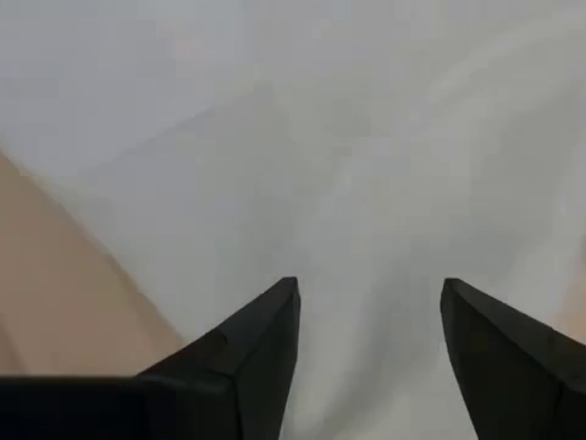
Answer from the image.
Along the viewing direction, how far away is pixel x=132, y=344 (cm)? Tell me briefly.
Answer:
The estimated depth of pixel x=132, y=344 from the camera is 16.8 centimetres.
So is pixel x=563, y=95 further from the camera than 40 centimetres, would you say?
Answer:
No
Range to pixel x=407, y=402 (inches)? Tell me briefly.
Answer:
The camera is separated from pixel x=407, y=402 by 7.3 inches.
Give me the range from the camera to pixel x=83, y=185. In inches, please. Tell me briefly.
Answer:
Seen from the camera, pixel x=83, y=185 lies at a depth of 6.3 inches.
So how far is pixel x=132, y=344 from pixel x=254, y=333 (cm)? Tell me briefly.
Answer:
The real-world distance between pixel x=132, y=344 and pixel x=254, y=333 is approximately 11.6 centimetres.
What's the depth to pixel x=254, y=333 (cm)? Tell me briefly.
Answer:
The range from the camera to pixel x=254, y=333 is 7.2 centimetres.
